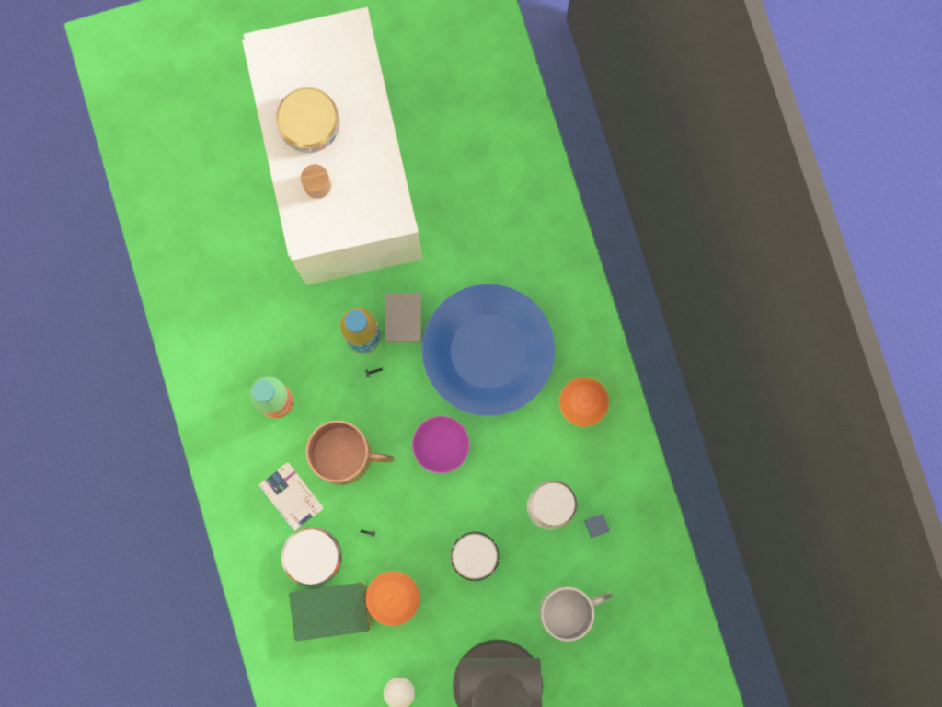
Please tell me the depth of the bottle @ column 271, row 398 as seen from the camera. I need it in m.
2.17
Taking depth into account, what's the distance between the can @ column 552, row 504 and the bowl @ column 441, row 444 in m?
0.22
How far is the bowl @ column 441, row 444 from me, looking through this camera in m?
2.31
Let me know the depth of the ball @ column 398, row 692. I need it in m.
2.23
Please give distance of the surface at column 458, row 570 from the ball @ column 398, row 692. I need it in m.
0.20
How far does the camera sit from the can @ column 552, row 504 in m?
2.18
